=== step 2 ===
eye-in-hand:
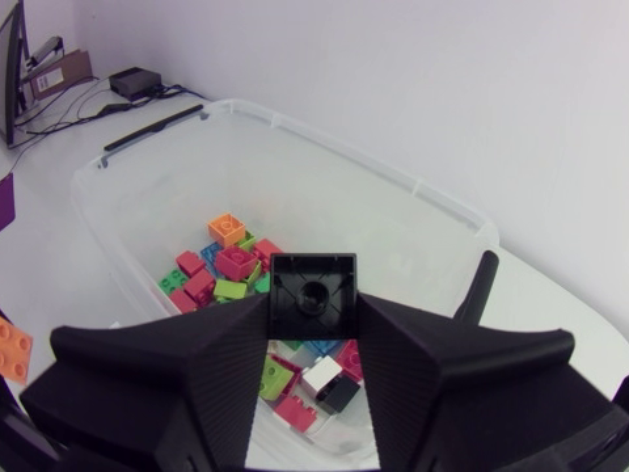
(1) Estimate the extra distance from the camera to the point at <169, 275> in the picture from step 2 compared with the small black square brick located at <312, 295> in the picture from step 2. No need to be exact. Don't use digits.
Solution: two hundred one millimetres
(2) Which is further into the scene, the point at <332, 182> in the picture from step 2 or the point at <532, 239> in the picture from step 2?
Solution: the point at <532, 239> in the picture from step 2
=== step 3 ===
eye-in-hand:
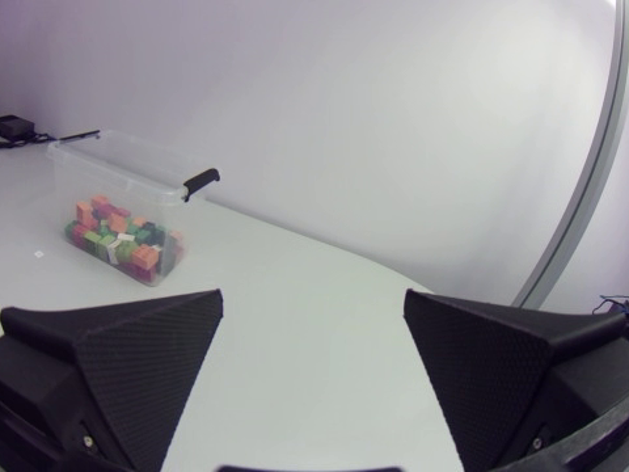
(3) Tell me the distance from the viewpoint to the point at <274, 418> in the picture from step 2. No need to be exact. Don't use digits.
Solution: ninety-three millimetres
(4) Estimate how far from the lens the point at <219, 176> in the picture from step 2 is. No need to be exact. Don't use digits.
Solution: three hundred twelve millimetres
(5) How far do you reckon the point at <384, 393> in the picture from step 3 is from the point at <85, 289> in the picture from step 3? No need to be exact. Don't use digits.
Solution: four hundred seventy-nine millimetres
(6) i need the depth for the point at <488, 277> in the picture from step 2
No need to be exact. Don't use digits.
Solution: one hundred forty-two millimetres
